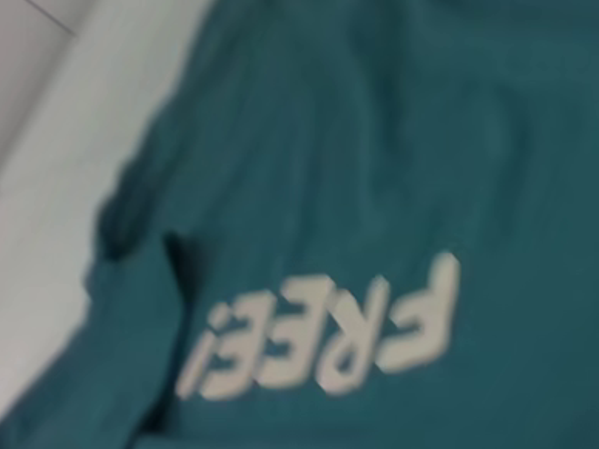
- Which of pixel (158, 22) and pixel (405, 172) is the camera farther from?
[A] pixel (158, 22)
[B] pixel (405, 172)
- A
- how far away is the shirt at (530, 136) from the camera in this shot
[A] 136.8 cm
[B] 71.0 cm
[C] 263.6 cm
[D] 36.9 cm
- D
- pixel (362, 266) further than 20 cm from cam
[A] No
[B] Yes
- B
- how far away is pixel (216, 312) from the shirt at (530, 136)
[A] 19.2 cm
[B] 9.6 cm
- A
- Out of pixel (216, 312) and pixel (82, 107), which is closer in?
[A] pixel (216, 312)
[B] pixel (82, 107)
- A
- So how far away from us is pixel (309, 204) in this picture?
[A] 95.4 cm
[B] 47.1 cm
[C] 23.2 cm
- B
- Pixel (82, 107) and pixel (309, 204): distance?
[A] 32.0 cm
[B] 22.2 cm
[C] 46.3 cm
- C
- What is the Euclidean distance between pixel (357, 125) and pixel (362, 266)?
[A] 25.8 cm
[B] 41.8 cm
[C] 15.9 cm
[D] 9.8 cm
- D
